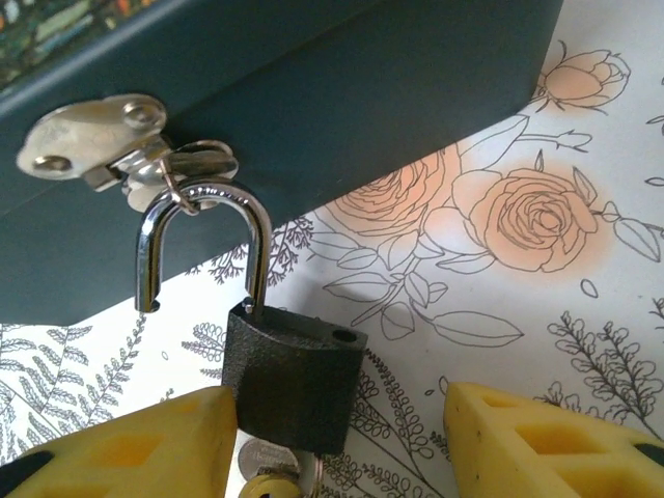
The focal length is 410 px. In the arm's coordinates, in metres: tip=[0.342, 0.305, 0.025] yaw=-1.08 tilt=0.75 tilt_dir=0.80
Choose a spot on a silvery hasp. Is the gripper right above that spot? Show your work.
Silvery hasp: at (88, 140)
Spot straight below the gripper: (340, 403)
Gap right in the picture ≈ -0.021 m
Gap up in the picture ≈ 0.039 m
Picture right, in the arm's axes = (cos(yaw), sin(yaw)) = (cos(-1.08), sin(-1.08)) = (0.471, -0.882)
Picture up, in the arm's axes = (-sin(yaw), cos(yaw)) = (0.882, 0.471)
Move = gap right * picture right + gap up * picture up = -0.021 * (0.471, -0.882) + 0.039 * (0.882, 0.471) = (0.025, 0.037) m
Goal = tip + move = (0.342, 0.305) + (0.025, 0.037) = (0.367, 0.342) m
Distance to move = sqrt(0.025^2 + 0.037^2) = 0.045 m
Lined up (within 0.02 m)? 0.045 >= 0.02, so no
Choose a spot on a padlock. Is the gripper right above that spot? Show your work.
Padlock: at (296, 389)
Spot straight below the gripper: (340, 403)
Gap right in the picture ≈ -0.007 m
Gap up in the picture ≈ 0.004 m
Picture right, in the arm's axes = (cos(yaw), sin(yaw)) = (cos(-1.08), sin(-1.08)) = (0.471, -0.882)
Picture up, in the arm's axes = (-sin(yaw), cos(yaw)) = (0.882, 0.471)
Move = gap right * picture right + gap up * picture up = -0.007 * (0.471, -0.882) + 0.004 * (0.882, 0.471) = (0.000, 0.008) m
Goal = tip + move = (0.342, 0.305) + (0.000, 0.008) = (0.342, 0.313) m
Distance to move = sqrt(0.000^2 + 0.008^2) = 0.008 m
Lined up (within 0.02 m)? 0.008 < 0.02, so yes
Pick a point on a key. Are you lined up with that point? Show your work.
Key: at (261, 461)
Spot straight below the gripper: (340, 403)
Gap right in the picture ≈ -0.021 m
Gap up in the picture ≈ -0.014 m
Picture right, in the arm's axes = (cos(yaw), sin(yaw)) = (cos(-1.08), sin(-1.08)) = (0.471, -0.882)
Picture up, in the arm's axes = (-sin(yaw), cos(yaw)) = (0.882, 0.471)
Move = gap right * picture right + gap up * picture up = -0.021 * (0.471, -0.882) + (-0.014) * (0.882, 0.471) = (-0.022, 0.012) m
Goal = tip + move = (0.342, 0.305) + (-0.022, 0.012) = (0.320, 0.317) m
Distance to move = sqrt((-0.022)^2 + 0.012^2) = 0.025 m
Lined up (within 0.02 m)? 0.025 >= 0.02, so no
